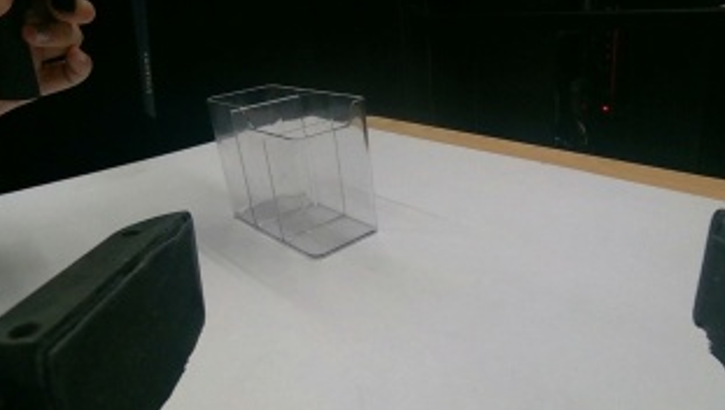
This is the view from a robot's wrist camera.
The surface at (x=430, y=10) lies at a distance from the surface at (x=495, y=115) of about 416 millimetres.
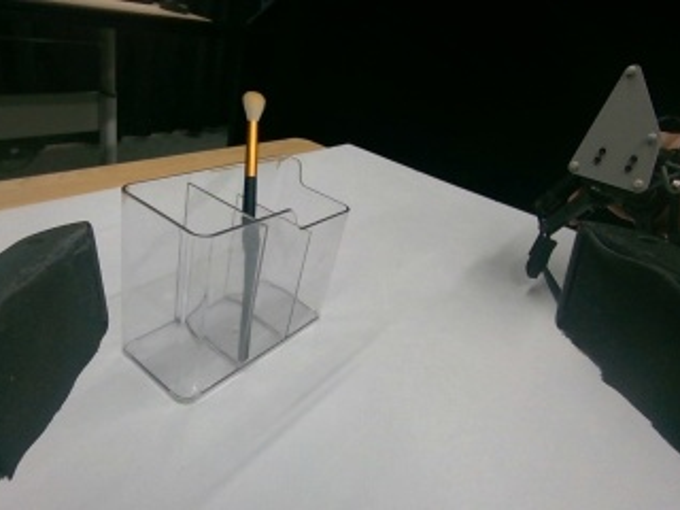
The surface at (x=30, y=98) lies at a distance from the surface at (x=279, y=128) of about 905 millimetres.
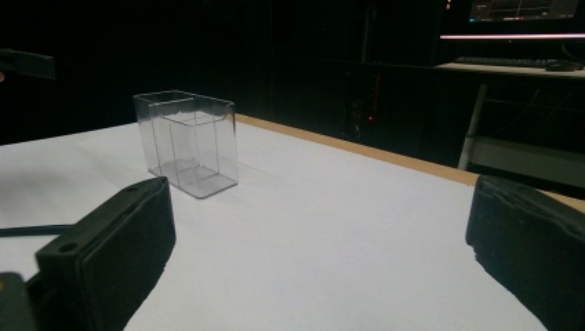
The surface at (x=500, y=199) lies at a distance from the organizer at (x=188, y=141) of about 288 millimetres.
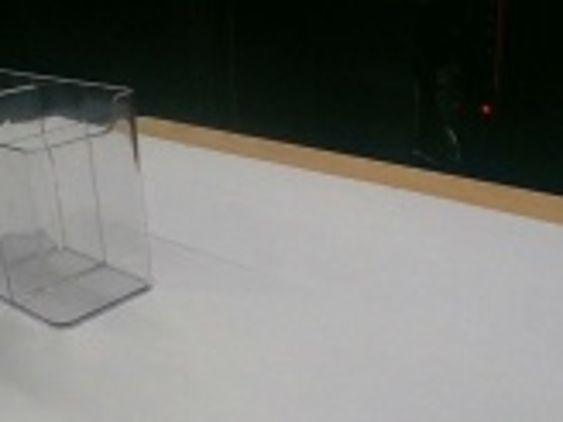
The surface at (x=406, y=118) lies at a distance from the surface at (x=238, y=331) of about 1432 millimetres.
